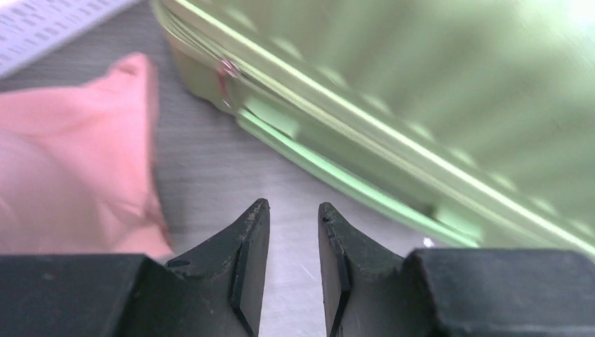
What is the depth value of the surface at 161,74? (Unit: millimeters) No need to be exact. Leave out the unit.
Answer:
314
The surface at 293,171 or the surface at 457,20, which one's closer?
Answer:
surface at 457,20
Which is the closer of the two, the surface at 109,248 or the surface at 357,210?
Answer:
surface at 109,248
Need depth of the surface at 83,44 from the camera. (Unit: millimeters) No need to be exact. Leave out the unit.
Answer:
302
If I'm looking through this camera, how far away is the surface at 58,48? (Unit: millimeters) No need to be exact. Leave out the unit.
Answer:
295
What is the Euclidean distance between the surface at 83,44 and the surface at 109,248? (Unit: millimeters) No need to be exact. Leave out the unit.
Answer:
210
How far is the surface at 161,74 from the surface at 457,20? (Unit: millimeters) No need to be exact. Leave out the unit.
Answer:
286
